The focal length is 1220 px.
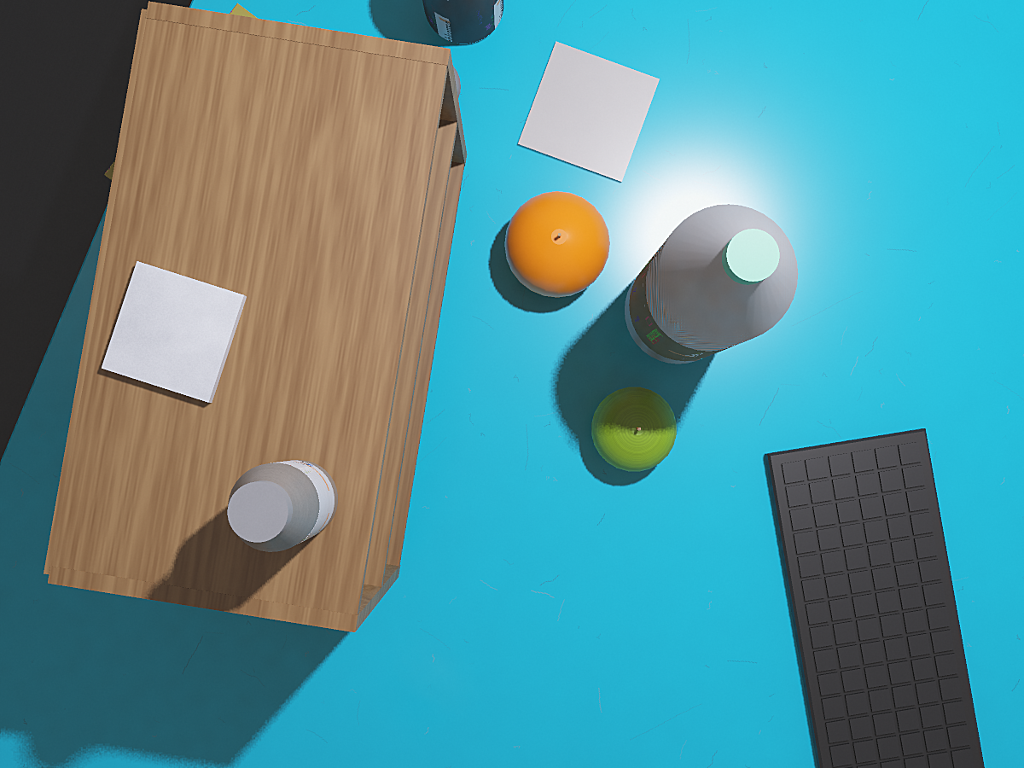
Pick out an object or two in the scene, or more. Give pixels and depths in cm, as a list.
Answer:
- bottle [712,285]: 72.4 cm

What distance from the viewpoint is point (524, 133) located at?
3.285 feet

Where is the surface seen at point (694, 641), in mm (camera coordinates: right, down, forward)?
(148, 209, 988)

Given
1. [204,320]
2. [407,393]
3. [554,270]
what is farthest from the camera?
[554,270]

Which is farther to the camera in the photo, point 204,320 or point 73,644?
point 73,644

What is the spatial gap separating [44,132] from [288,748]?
2.889 ft

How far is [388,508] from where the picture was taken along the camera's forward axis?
0.850 metres

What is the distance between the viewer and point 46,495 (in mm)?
993

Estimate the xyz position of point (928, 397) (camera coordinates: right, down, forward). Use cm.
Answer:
(34.1, 1.1, 99.6)

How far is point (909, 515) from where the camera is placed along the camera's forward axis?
97.8 centimetres

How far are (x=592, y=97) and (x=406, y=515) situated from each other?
375 mm

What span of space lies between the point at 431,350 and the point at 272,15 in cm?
30.9

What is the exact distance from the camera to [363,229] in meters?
0.725

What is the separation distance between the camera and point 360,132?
72.7cm

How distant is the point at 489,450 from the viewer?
99.4cm

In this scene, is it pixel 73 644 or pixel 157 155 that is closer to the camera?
pixel 157 155

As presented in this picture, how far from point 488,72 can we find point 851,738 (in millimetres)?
615

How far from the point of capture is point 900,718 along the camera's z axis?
3.179ft
